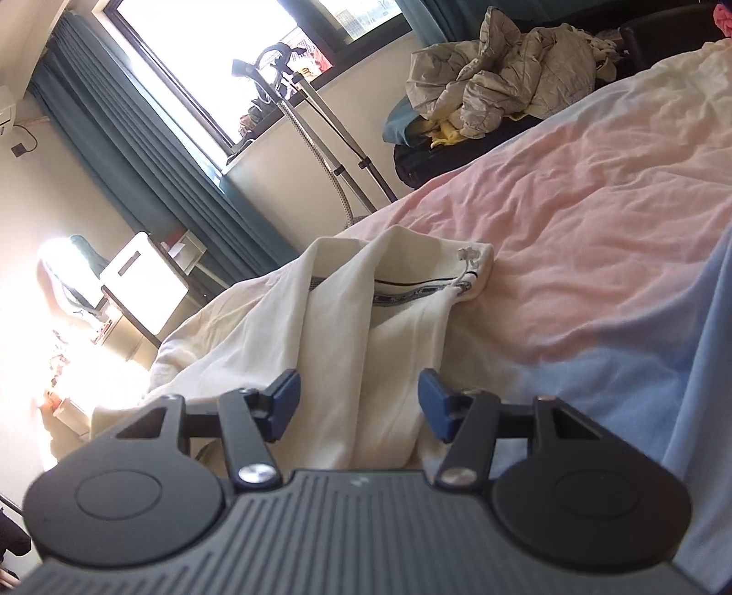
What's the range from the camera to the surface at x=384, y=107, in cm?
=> 135.6
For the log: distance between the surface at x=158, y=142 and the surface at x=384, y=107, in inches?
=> 45.0
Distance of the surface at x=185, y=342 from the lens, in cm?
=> 52.7
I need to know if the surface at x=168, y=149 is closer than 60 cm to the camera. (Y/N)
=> N
